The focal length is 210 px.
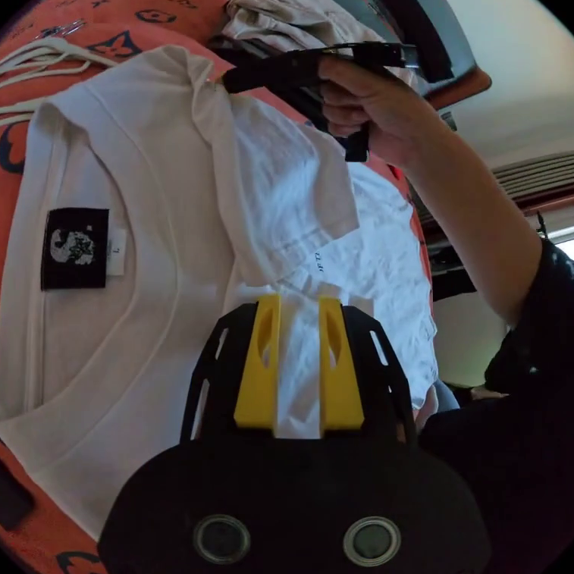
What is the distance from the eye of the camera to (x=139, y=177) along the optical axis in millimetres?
105

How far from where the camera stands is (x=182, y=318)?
11.4 cm

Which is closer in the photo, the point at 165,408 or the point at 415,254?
the point at 165,408

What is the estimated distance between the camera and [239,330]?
9.4 centimetres

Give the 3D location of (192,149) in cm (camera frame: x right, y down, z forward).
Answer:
(-7.3, -10.7, 13.7)

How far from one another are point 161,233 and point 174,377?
8.3 cm

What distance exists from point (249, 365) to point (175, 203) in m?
0.111

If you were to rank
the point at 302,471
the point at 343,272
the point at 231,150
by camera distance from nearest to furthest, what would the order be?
the point at 302,471 → the point at 231,150 → the point at 343,272

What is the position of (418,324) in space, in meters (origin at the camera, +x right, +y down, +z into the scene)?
(0.293, 0.082, 0.414)

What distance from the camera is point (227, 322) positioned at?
0.098 meters

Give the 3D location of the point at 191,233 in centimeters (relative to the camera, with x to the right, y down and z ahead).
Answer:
(-6.1, -3.5, 12.7)

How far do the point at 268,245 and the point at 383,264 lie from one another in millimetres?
255

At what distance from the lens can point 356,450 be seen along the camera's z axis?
45 millimetres

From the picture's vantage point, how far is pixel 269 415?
61 millimetres

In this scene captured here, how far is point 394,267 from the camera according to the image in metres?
0.377

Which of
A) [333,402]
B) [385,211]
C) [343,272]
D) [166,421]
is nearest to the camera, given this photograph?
[333,402]

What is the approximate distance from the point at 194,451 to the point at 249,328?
0.057 meters

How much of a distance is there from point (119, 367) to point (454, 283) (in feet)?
4.507

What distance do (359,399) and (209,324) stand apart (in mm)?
96

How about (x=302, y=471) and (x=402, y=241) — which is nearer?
(x=302, y=471)

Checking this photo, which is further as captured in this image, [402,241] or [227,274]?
[402,241]

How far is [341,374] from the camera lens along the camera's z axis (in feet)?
0.244

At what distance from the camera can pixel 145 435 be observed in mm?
80
